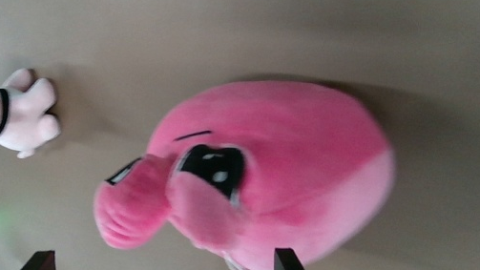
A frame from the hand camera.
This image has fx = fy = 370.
In the wrist camera image, what side-to-side and up-down translation aligns the tool tip with the pink toy at x=272, y=172?
Answer:
5.7 centimetres to the right; 2.6 centimetres up
